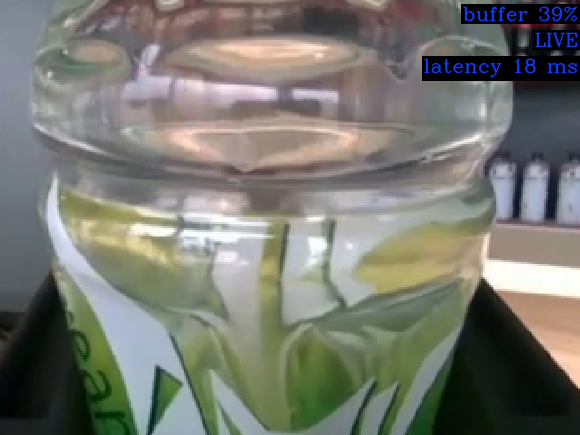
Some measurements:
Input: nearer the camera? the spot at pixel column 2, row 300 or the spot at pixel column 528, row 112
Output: The spot at pixel column 2, row 300.
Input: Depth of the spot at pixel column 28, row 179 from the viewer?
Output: 21.2 inches.
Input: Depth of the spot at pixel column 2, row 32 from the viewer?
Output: 21.2 inches.
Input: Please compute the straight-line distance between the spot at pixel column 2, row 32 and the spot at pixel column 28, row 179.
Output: 5.4 inches.
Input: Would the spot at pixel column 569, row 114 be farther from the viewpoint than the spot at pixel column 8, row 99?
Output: Yes.
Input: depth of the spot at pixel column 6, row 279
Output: 20.9 inches.
